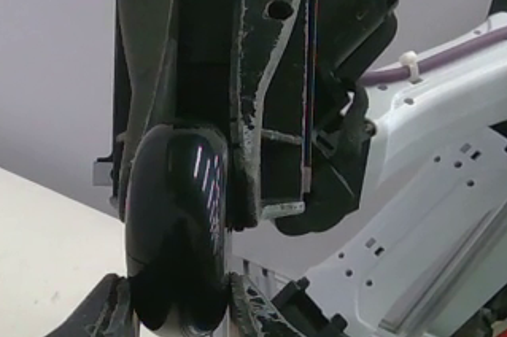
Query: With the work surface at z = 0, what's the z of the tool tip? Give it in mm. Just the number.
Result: 298
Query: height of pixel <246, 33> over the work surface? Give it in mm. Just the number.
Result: 349
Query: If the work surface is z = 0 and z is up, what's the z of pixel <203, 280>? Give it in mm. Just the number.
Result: 315
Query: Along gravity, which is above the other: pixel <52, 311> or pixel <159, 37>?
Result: pixel <159, 37>
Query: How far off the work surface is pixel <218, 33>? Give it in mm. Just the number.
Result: 341
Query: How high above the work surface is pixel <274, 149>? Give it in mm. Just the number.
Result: 319
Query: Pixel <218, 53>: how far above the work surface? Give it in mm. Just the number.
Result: 336
